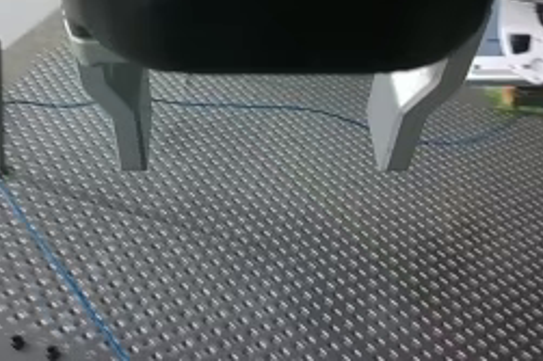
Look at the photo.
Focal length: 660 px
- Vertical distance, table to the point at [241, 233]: 0 millimeters
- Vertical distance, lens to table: 446 millimeters
